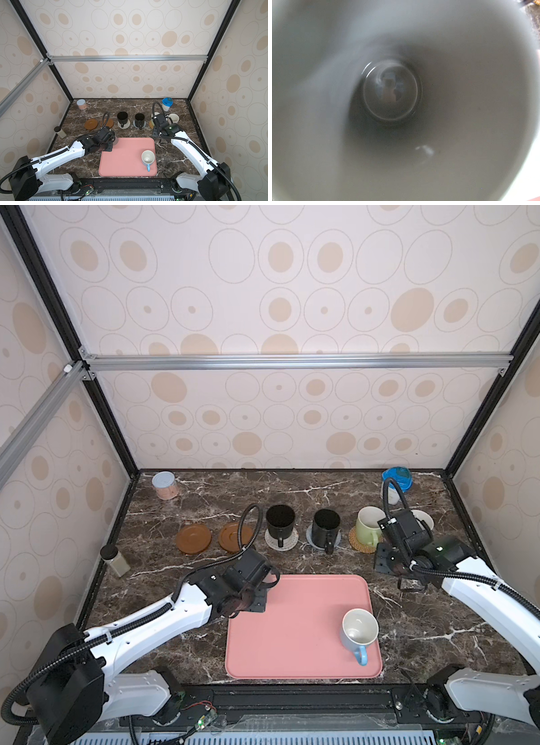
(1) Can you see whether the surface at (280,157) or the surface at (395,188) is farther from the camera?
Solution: the surface at (395,188)
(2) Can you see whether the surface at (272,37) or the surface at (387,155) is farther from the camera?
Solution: the surface at (387,155)
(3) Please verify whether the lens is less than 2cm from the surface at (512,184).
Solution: nope
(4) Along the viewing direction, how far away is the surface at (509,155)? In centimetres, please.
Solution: 4.1cm
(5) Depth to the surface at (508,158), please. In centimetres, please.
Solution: 4.1cm
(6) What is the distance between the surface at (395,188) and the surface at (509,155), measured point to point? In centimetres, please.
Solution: 4.9cm
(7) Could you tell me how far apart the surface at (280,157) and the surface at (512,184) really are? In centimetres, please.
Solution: 6.9cm
